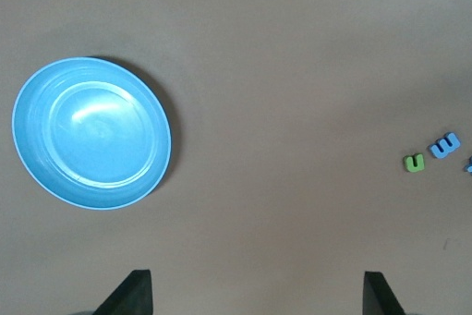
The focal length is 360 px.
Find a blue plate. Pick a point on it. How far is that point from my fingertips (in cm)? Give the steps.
Where the fingertips would meet: at (257, 291), depth ~ 16.4 cm
Blue plate: at (90, 133), depth ~ 47.3 cm
Forward = object depth - fingertip depth = 47.3 - 16.4 = 30.9 cm
Right of the fingertips ~ -24.1 cm
Down from the fingertips ~ -9.3 cm
Distance = sqrt(forward**2 + right**2 + down**2) = sqrt(30.9**2 + (-24.1)**2 + (-9.3)**2) = 40.3 cm
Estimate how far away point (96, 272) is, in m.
0.537
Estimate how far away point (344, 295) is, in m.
0.563
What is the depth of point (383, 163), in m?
0.504
